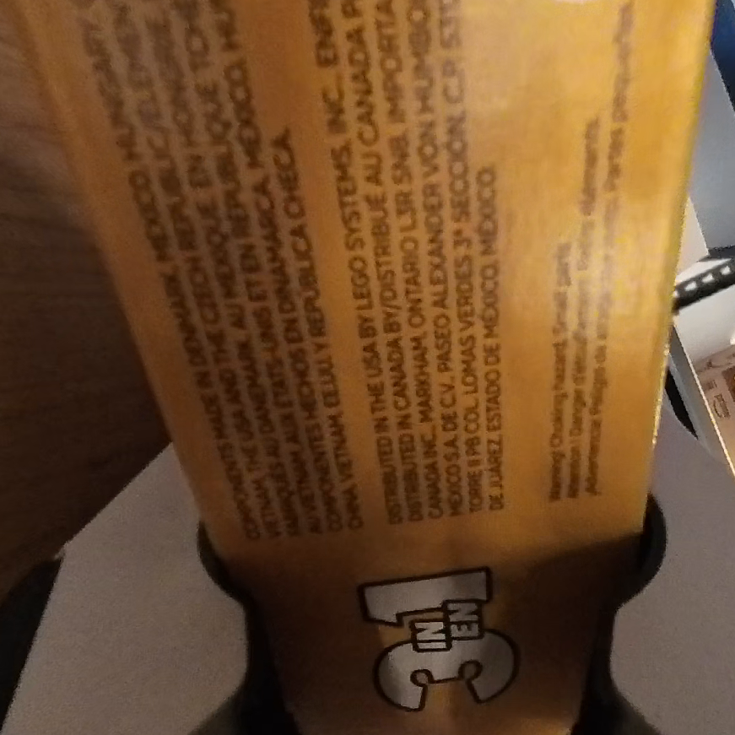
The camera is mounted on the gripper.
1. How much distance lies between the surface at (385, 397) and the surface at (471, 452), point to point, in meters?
approx 0.012 m
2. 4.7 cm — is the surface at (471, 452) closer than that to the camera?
Nope
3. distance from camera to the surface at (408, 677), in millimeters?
It's about 93 mm away.
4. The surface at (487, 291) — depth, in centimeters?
I'd estimate 6.7 cm.
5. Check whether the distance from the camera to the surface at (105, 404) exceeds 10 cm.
Yep
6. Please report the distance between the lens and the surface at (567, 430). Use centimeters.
Somewhere near 7.5 cm.
